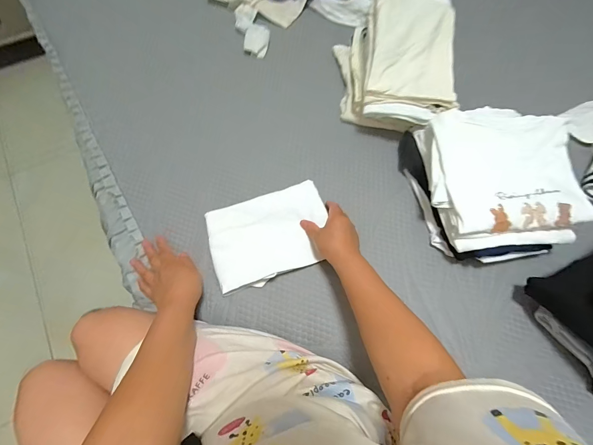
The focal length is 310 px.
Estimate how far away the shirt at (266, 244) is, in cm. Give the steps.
Endpoints: (210, 254), (328, 216)
Physical size: about 22.1 cm
Apparent size = sqrt((328 - 210)^2 + (254 - 216)^2) = 124 px
Distance = focal length * physical size / apparent size = 310 * 22.1 / 124 = 55.2 cm
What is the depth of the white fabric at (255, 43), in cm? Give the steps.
Endpoints: (257, 24), (257, 58)
Physical size: about 8.0 cm
Apparent size = 58 - 24 = 34 px
Distance = focal length * physical size / apparent size = 310 * 8.0 / 34 = 72.9 cm
